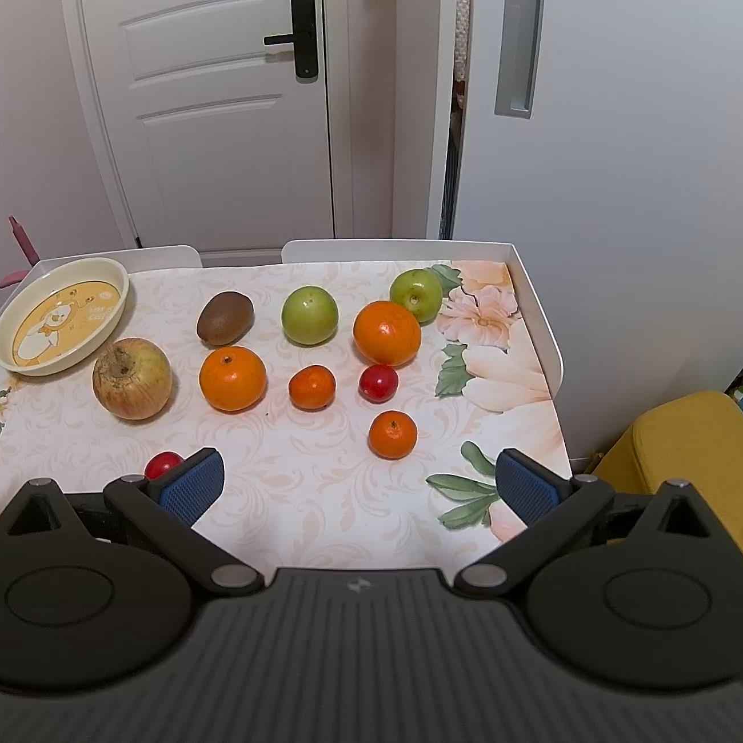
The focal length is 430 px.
For a close-range photo scan at the same distance, which of the red tomato located at 378,383 or the wrinkled brownish apple would take fewer shots to cover completely?
1: the red tomato
2: the wrinkled brownish apple
1: the red tomato
If the camera turned away from the wrinkled brownish apple by mistake, from which edge of the view would the wrinkled brownish apple leave, left or right?
1: right
2: left
2: left
In normalised coordinates running from -1 at the right edge to +1 at the left edge, is the wrinkled brownish apple's horizontal coordinate positive or negative?
1: positive
2: negative
1: positive
Taking min over x of the image's centre point and the cream bowl located at 89,269, which would be picked, the centre or the object?
1: the object
2: the centre
1: the object
Would the cream bowl located at 89,269 sit on the right once the photo is rotated through 180 degrees?
1: no
2: yes
2: yes
Suppose a drawer is sized exactly for the red tomato located at 378,383. Could the wrinkled brownish apple go in it?
1: yes
2: no
2: no
